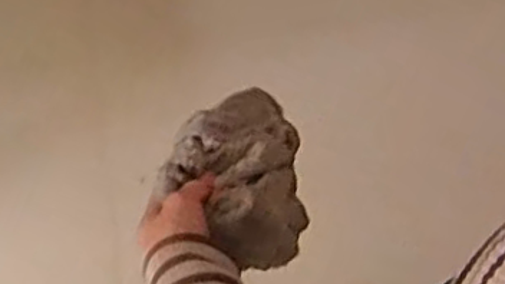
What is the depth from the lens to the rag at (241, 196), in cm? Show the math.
Edge pixels: (249, 88), (249, 269)
True span across the view ≈ 14.1 cm
Span in pixels = 269 − 88 = 181 px
Focal length ≈ 830 px
Distance from the camera = focal length × true span / span in pixels = 830 × 14.1 / 181 = 64.7 cm
